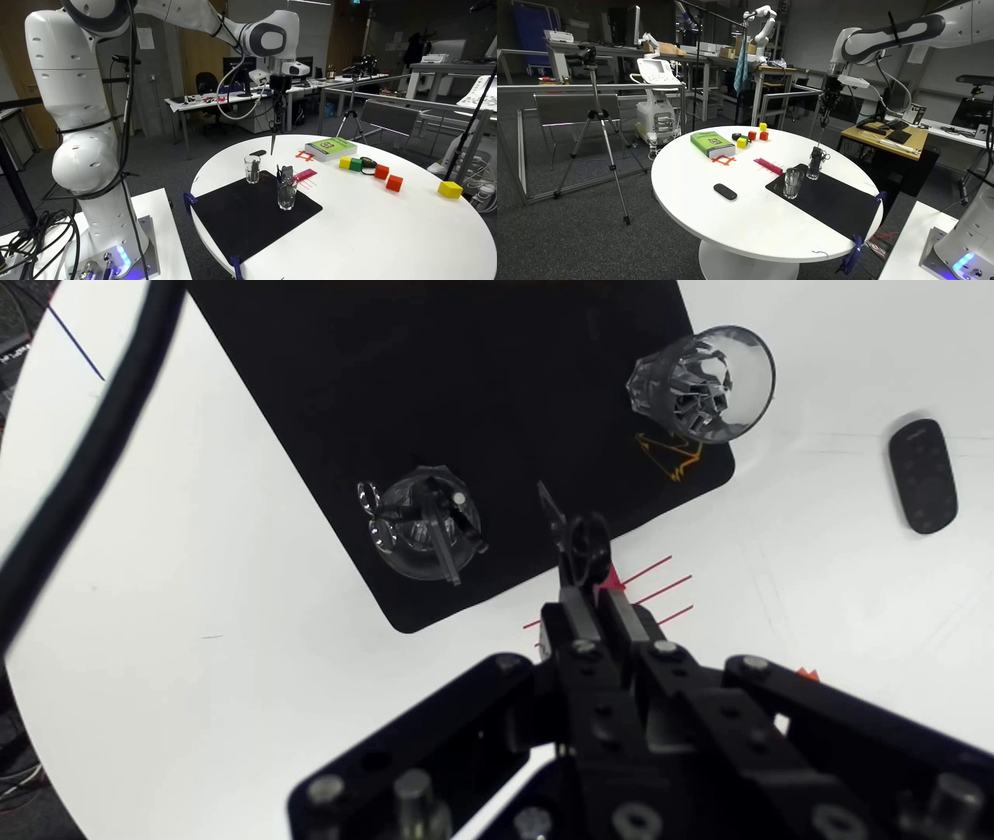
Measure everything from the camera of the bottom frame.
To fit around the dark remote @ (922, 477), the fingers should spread 6 cm.
